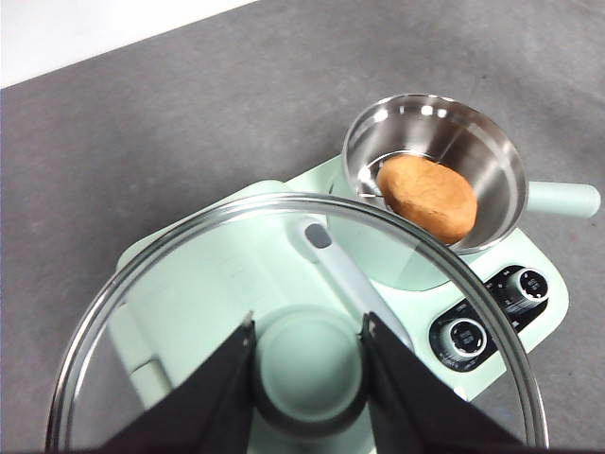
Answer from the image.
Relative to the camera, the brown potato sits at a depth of 34.6 cm.
